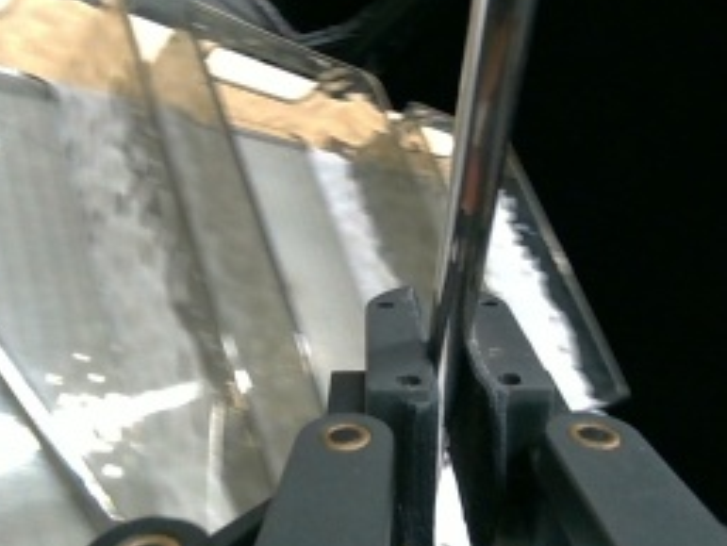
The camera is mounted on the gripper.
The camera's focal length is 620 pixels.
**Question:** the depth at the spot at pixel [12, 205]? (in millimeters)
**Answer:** Its depth is about 278 millimeters.

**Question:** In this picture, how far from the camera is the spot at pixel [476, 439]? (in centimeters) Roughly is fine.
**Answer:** Somewhere near 8 centimeters.

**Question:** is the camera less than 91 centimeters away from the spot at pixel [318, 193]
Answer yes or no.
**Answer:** Yes.

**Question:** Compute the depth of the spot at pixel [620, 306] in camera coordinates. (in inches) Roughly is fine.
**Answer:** Looks like 47 inches.

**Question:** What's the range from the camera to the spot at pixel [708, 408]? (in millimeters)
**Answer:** I'd say 1099 millimeters.

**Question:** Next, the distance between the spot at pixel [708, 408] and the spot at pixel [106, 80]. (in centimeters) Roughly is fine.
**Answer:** It comes to 116 centimeters.

